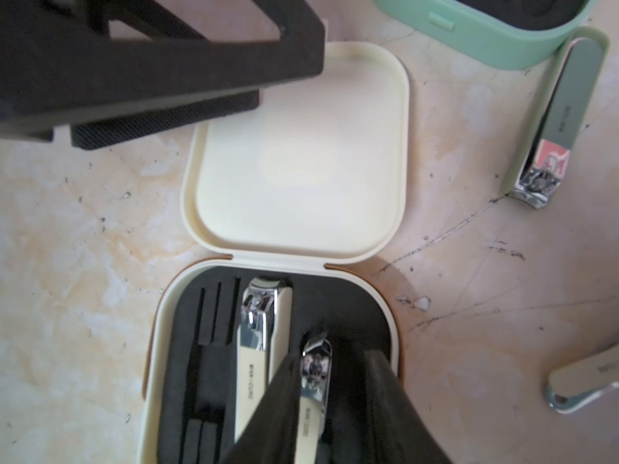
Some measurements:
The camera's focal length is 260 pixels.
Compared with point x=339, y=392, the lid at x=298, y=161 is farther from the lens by 2.8cm.
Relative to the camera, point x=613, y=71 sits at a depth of 11.5cm.
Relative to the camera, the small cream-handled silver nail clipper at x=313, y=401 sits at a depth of 10.7cm.
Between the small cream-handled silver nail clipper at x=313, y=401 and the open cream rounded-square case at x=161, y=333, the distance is 7.3cm.
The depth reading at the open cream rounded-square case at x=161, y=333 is 12.2cm.
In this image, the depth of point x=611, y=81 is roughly 11.5cm.
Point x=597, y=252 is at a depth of 10.8cm.
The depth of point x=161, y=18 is 11.6cm.
